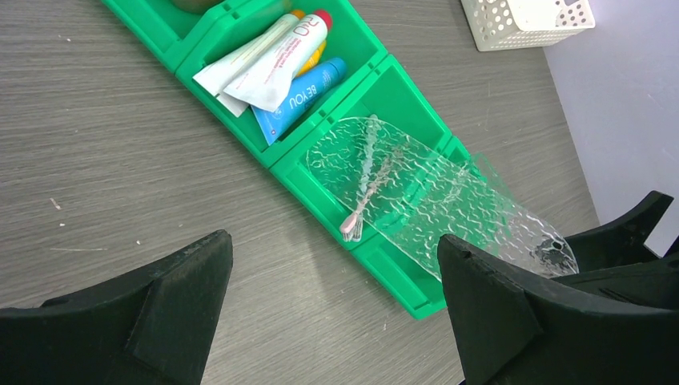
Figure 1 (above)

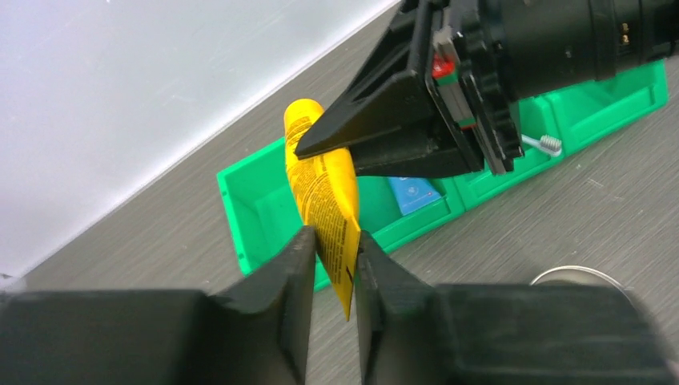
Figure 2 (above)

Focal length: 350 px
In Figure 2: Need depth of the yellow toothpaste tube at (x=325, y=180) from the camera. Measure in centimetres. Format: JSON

{"result_cm": 16.0}

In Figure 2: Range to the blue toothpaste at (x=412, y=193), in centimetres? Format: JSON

{"result_cm": 38.3}

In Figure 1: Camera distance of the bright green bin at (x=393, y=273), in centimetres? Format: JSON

{"result_cm": 37.8}

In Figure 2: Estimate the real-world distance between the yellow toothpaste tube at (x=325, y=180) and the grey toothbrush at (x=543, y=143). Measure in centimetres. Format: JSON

{"result_cm": 29.5}

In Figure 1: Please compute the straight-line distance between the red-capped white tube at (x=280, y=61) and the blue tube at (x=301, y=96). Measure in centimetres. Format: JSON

{"result_cm": 3.8}

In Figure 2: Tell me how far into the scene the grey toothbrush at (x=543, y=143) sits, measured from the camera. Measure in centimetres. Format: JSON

{"result_cm": 35.5}

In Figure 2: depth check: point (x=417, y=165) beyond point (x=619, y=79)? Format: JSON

{"result": false}

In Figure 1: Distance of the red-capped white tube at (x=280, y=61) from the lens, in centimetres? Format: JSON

{"result_cm": 31.6}

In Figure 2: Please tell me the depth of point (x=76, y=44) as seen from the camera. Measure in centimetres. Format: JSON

{"result_cm": 42.4}

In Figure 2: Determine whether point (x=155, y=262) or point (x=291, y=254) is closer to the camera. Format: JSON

{"result": "point (x=291, y=254)"}

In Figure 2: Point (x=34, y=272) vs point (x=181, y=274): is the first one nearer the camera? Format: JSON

{"result": false}

